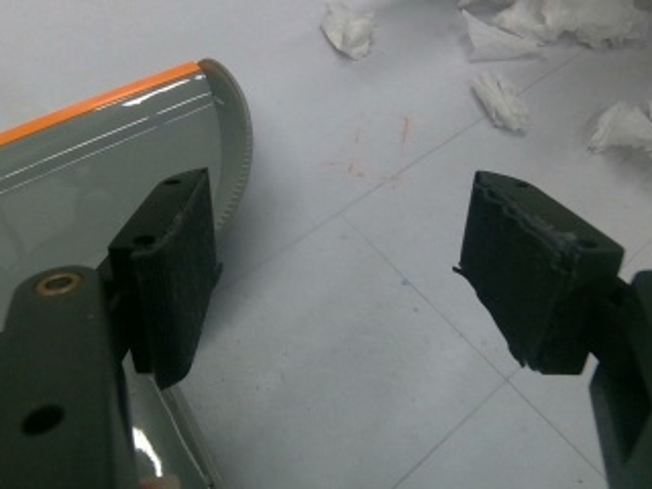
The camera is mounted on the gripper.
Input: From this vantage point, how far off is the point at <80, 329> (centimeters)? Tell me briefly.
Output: The camera sees the point at <80, 329> at a depth of 6.6 centimeters.
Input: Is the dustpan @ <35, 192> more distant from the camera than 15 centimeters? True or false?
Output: True.
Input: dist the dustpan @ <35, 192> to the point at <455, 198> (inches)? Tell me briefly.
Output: The distance separating the dustpan @ <35, 192> and the point at <455, 198> is roughly 7.6 inches.
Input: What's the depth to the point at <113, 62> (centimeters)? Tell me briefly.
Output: The distance between the lens and the point at <113, 62> is 25.1 centimeters.
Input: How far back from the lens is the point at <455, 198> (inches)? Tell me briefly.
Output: The distance between the lens and the point at <455, 198> is 7.8 inches.
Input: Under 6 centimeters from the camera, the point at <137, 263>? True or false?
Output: False.
